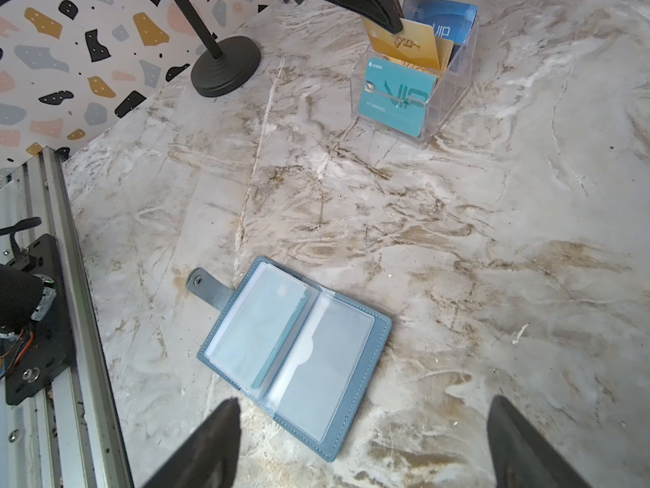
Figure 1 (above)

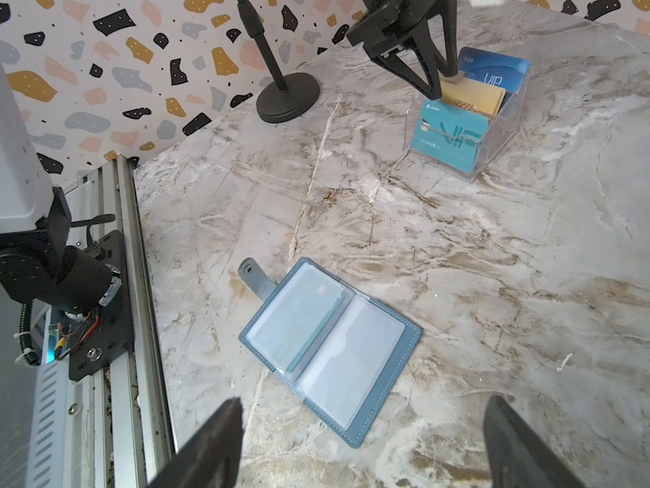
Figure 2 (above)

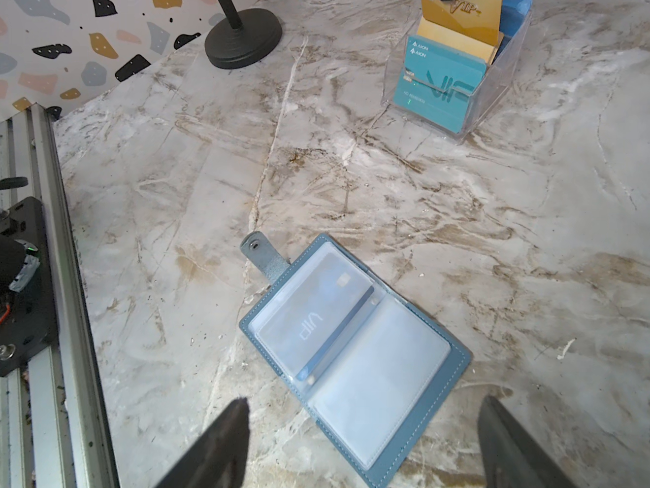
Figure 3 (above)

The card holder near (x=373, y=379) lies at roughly 0.24 m from the camera.
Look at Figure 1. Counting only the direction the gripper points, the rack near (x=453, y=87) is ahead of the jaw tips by 0.31 m.
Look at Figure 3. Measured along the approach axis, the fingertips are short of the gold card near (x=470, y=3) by 0.28 m.
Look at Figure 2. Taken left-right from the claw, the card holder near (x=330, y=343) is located 0.03 m left.
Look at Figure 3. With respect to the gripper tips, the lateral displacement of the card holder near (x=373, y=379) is 0.01 m right.
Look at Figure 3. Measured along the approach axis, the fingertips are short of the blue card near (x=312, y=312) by 0.15 m.
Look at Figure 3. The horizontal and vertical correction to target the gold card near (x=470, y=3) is 0.10 m right and 0.12 m up.
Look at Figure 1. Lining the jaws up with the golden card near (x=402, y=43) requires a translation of 0.04 m right and 0.09 m up.
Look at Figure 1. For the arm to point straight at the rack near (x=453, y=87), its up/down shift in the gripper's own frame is 0.05 m up.
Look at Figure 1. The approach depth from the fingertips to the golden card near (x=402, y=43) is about 0.33 m.
